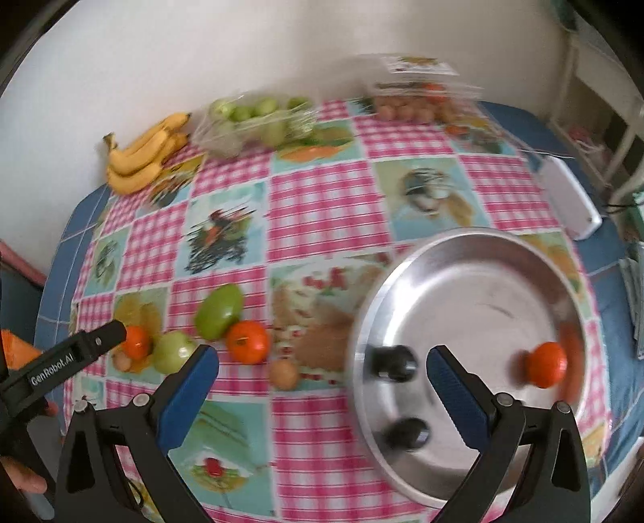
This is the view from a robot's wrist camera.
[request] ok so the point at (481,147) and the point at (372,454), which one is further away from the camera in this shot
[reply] point at (481,147)
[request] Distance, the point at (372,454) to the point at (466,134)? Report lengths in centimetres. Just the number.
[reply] 40.3
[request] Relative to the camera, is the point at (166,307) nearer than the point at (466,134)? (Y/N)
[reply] Y.
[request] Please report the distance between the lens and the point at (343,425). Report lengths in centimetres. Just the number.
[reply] 16.8
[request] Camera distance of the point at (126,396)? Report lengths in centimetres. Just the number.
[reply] 19.9
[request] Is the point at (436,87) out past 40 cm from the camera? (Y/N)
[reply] N.
